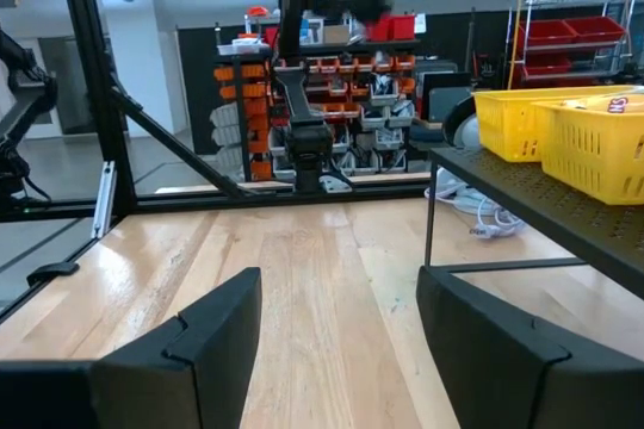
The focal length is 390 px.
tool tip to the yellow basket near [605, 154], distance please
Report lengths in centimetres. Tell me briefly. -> Something like 21.6 cm.
